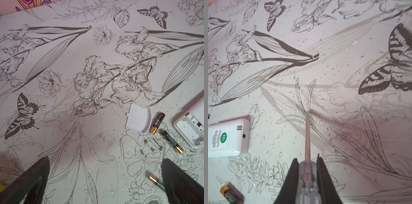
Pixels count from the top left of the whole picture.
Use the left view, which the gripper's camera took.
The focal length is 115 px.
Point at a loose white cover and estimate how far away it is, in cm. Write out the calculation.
Pixel: (139, 120)
Edges: (127, 115), (151, 122)
Size in the image = sqrt((151 - 127)**2 + (122 - 115)**2) = 25 px
Real size ~ 4.8 cm
Distance = focal length * real size / size in the image = 115 * 4.8 / 25 = 22.1 cm
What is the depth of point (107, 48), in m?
0.288
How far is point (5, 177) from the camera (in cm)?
20.2
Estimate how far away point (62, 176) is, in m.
0.201
